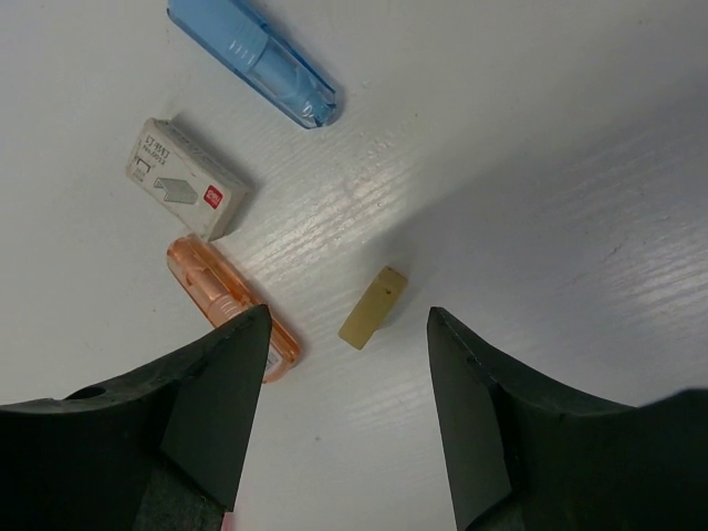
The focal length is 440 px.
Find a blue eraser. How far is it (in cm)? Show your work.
Location: (229, 30)
Endpoints: (237, 75), (275, 31)
Size in pixels = √((275 − 237)² + (75 − 31)²) = 58 px
Physical size ≈ 2.3 cm
Depth = focal length × physical size ÷ size in pixels = 440 × 2.3 ÷ 58 = 17.4 cm
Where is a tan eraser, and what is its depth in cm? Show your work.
Location: (377, 301)
Endpoints: (349, 343), (397, 272)
Size in pixels = √((397 − 349)² + (343 − 272)²) = 86 px
Physical size ≈ 3.7 cm
Depth = focal length × physical size ÷ size in pixels = 440 × 3.7 ÷ 86 = 18.9 cm
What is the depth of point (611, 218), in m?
0.17
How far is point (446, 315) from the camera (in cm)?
13.3
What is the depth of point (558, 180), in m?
0.17
